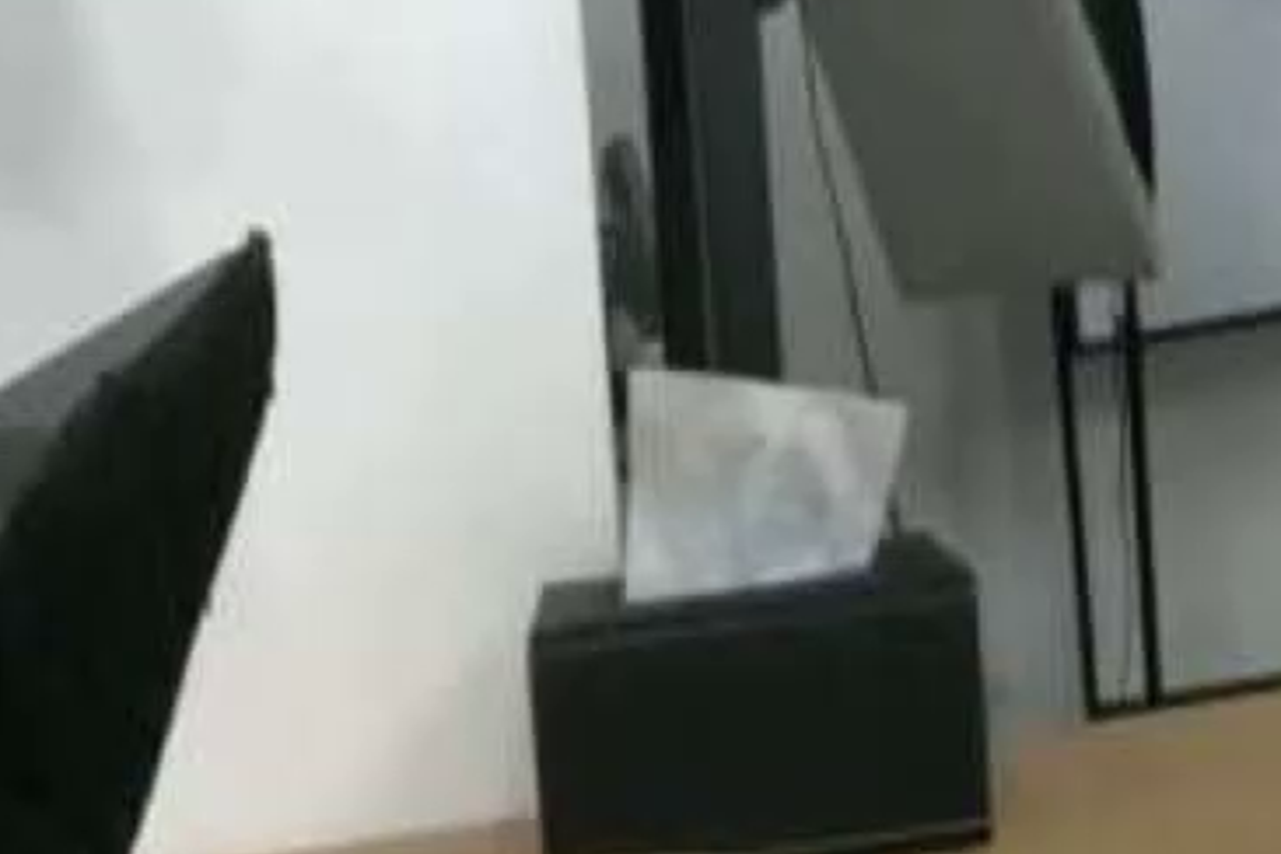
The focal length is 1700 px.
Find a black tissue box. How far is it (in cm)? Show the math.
Pixel: (778, 722)
Opposite edges: (536, 727), (982, 692)
Apparent span = √((982 − 536)² + (727 − 692)²) = 447 px
Real span ≈ 19.7 cm
Depth = focal length × real span ÷ apparent span = 1700 × 19.7 ÷ 447 = 74.9 cm
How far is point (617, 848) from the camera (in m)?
0.740
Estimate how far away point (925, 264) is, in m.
2.277
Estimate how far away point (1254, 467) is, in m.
3.123
